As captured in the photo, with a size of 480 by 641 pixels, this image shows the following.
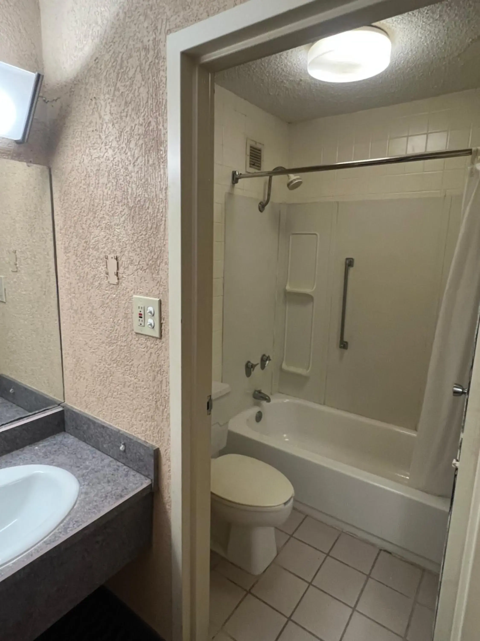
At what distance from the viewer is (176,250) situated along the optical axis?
101cm

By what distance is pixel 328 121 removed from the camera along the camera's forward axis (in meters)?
2.45

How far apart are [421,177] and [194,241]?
180 cm

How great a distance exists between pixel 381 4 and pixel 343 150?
184 centimetres

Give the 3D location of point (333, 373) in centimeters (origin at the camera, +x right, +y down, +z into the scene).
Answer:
(66, 37, 267)

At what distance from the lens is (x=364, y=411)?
2586 millimetres

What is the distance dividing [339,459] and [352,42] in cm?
230

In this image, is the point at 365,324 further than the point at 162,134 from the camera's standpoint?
Yes

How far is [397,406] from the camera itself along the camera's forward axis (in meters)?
2.46

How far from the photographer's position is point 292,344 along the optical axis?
9.23 ft

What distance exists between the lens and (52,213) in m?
1.34

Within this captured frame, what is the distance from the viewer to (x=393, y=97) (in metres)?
2.12

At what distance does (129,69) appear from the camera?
41.1 inches

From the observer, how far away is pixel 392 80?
6.27ft

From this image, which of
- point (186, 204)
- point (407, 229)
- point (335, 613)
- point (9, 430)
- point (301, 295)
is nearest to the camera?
point (186, 204)

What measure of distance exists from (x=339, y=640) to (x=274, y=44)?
1.97 meters

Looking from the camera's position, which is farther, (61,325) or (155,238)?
(61,325)

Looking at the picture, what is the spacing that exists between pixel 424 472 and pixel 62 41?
2313 millimetres

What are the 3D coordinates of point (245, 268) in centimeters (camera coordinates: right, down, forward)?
(3, -32, 235)

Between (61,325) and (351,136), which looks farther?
(351,136)

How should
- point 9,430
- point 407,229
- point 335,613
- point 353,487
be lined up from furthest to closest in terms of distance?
point 407,229 > point 353,487 > point 335,613 > point 9,430

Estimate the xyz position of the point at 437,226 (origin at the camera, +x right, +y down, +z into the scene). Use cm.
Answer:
(115, -54, 219)

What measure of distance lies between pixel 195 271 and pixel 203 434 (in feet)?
1.67
